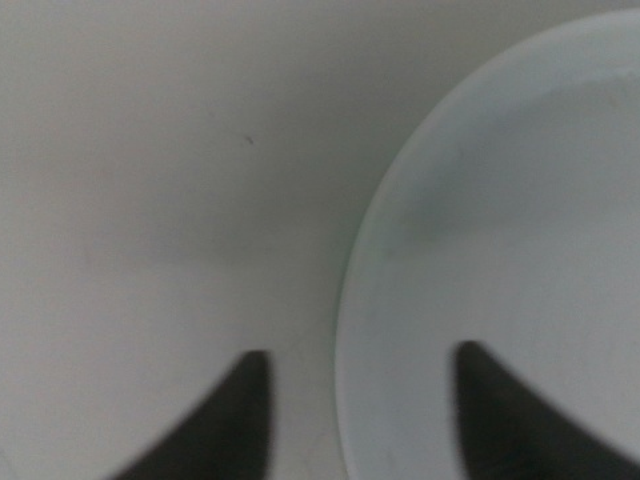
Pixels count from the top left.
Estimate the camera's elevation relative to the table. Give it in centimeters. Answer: 16.3 cm
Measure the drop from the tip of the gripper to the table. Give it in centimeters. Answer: 4.3 cm
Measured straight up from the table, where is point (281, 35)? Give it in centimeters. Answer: 0.0 cm
